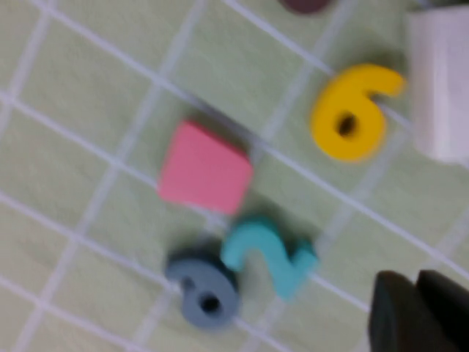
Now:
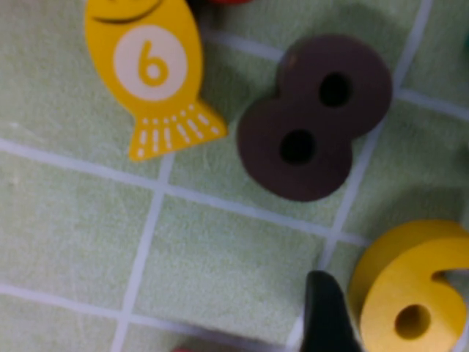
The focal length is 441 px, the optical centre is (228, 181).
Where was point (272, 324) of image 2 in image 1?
[255, 116]
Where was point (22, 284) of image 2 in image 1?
[96, 32]
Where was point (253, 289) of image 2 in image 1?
[250, 85]
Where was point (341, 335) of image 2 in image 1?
on the gripper
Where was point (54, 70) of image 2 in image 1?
out of view
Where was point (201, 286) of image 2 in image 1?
[216, 72]
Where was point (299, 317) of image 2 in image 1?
[275, 113]
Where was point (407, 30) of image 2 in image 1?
out of view
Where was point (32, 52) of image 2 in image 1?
out of view
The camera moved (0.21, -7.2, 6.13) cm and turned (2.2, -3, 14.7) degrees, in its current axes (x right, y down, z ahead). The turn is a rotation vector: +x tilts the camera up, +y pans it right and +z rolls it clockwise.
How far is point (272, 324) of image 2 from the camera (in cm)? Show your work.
In image 1: (255, 116)
Lens distortion: small
With the camera's turn undone = (255, 116) rotated by (-2.2, 3, -14.7) degrees = (263, 125)
Disparity in y = 125 - 324 = -199 px
Pixels from centre = 125 - 181 = -56 px
Depth = (focal length * move down - pixels from centre * move ahead) / disparity = (441 * (-7.2) - (-56) * 6.13) / (-199) = (-3175.2 - (-343.28)) / (-199) = -2831.92 / (-199) = 14.2 cm
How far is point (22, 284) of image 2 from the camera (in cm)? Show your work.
In image 1: (96, 32)
Lens distortion: small
With the camera's turn undone = (96, 32) rotated by (-2.2, 3, -14.7) degrees = (92, 87)
Disparity in y = 87 - 284 = -197 px
Pixels from centre = 87 - 181 = -94 px
Depth = (focal length * move down - pixels from centre * move ahead) / disparity = (441 * (-7.2) - (-94) * 6.13) / (-197) = (-3175.2 - (-576.22)) / (-197) = -2598.98 / (-197) = 13.2 cm
